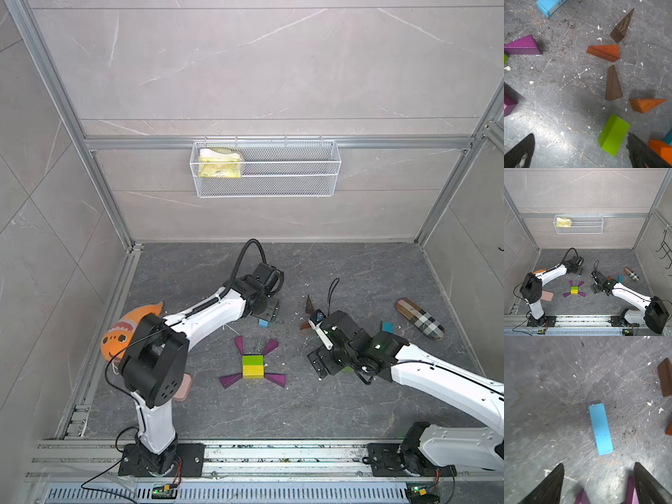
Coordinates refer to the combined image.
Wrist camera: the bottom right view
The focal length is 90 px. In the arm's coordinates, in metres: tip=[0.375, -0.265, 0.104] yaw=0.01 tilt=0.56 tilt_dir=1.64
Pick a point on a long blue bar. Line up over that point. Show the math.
Long blue bar: at (600, 429)
Where the gripper would land: (600, 450)
Gap right in the picture: about 0.001 m
Gap up in the picture: about 0.035 m
Picture right, in the arm's axes = (cos(yaw), sin(yaw)) = (cos(0.01), sin(0.01)) = (1.000, 0.010)
Picture up, in the arm's axes = (-sin(yaw), cos(yaw)) = (-0.010, 1.000)
Move = gap right * picture right + gap up * picture up = 0.001 * (1.000, 0.010) + 0.035 * (-0.010, 1.000) = (0.001, 0.035) m
Goal = tip + move = (0.375, -0.265) + (0.001, 0.035) = (0.376, -0.230) m
Distance to move = sqrt(0.001^2 + 0.035^2) = 0.035 m
Lined up to begin with (within 0.02 m)? 0.035 >= 0.02, so no
